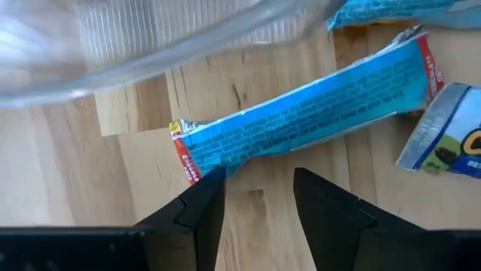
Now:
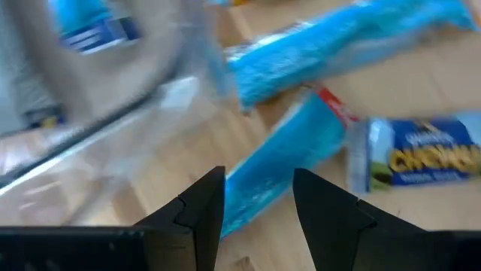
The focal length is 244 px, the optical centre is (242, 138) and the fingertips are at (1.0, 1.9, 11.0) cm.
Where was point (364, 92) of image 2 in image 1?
[461, 61]
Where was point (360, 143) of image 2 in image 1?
[442, 111]
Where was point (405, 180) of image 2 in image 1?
[472, 165]
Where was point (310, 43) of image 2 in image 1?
out of view
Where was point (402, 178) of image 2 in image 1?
[469, 162]
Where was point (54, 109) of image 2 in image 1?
out of view
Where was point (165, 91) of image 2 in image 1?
out of view
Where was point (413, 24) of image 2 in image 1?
out of view
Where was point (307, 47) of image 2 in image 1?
out of view
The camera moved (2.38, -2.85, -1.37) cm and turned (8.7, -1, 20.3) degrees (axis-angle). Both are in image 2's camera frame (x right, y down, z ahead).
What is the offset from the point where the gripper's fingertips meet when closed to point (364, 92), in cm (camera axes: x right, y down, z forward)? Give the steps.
In image 1: (461, 61)
Lens distortion: small
With the camera's turn undone = (461, 61) rotated by (-8.7, 1, -20.3) degrees = (423, 31)
Shift in y = 31 - 92 = -61 px
Pixels from centre = 31 - 138 = -107 px
Depth = (focal length × move down - pixels from centre × move ahead) / shift = (244 × (-2.85) - (-107) × (-1.37)) / (-61) = (-695.4 - 146.59) / (-61) = -841.99 / (-61) = 13.8 cm
Right of the camera = (x - centre x) × depth / focal length = (364 - 242) × 13.8 / 244 = 6.9 cm
Down from the camera = (y - centre y) × depth / focal length = (92 - 138) × 13.8 / 244 = -2.6 cm
Offset = (right, down, depth) - fingertips = (6.9, -2.6, 13.8) - (1.0, 1.9, 11.0) = (5.9, -4.5, 2.8) cm
Between the fingers? no
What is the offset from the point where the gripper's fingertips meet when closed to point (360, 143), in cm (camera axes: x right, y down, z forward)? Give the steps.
In image 1: (442, 111)
Lens distortion: small
With the camera's turn undone = (442, 111) rotated by (-8.7, 1, -20.3) degrees = (428, 80)
Shift in x = 428 - 360 = 68 px
Pixels from centre = 428 - 242 = 186 px
Depth = (focal length × move right - pixels from centre × move ahead) / shift = (244 × 2.38 - 186 × (-1.37)) / 68 = (580.72 - (-254.82)) / 68 = 835.54 / 68 = 12.3 cm
Right of the camera = (x - centre x) × depth / focal length = (360 - 242) × 12.3 / 244 = 5.9 cm
Down from the camera = (y - centre y) × depth / focal length = (143 - 138) × 12.3 / 244 = 0.3 cm
Offset = (right, down, depth) - fingertips = (5.9, 0.3, 12.3) - (1.0, 1.9, 11.0) = (4.9, -1.6, 1.3) cm
Between the fingers? no
